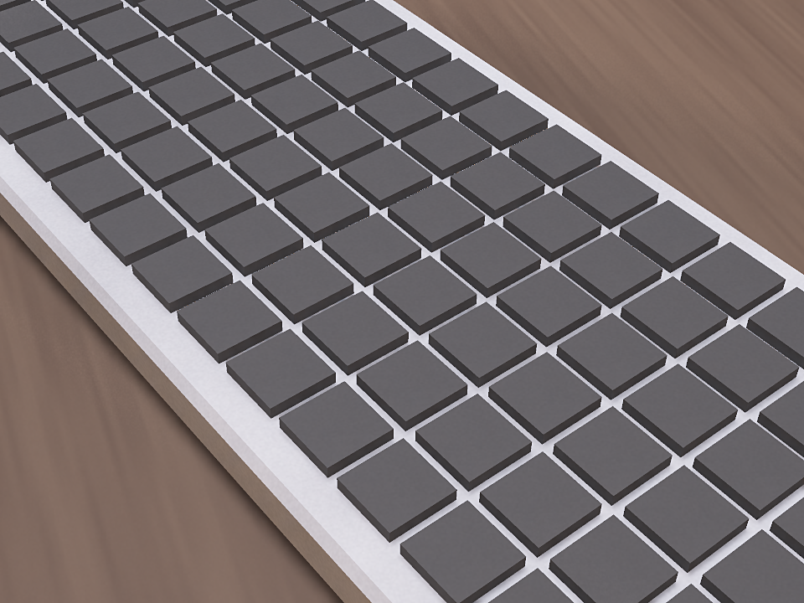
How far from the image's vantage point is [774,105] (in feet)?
1.192

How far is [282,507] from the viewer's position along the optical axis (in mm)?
246

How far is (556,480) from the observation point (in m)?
0.244

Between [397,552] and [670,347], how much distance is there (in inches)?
3.00

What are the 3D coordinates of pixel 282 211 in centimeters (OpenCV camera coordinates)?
(-2.8, -2.1, 30.3)

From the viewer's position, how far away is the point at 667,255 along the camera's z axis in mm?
291

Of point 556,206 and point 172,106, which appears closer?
point 556,206

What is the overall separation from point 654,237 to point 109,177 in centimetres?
12.8

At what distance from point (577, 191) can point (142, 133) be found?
10.8 cm

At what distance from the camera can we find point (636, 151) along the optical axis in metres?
0.347

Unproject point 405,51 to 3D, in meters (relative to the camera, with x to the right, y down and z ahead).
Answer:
(0.001, -0.067, 0.350)

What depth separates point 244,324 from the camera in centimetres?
27.3

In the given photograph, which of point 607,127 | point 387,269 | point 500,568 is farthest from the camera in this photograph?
point 607,127

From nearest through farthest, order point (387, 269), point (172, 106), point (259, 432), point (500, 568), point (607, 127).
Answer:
point (500, 568)
point (259, 432)
point (387, 269)
point (172, 106)
point (607, 127)

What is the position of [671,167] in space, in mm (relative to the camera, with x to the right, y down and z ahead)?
(71, -35, 342)

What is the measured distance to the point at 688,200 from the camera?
0.310 meters

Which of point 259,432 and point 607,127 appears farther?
point 607,127

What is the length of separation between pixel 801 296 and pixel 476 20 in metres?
0.154

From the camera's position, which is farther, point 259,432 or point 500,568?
point 259,432

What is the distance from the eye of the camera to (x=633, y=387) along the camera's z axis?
0.871ft

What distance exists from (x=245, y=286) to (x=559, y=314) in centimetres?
6.8

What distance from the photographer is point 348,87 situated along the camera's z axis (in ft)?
1.105

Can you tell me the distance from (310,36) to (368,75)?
0.025 m
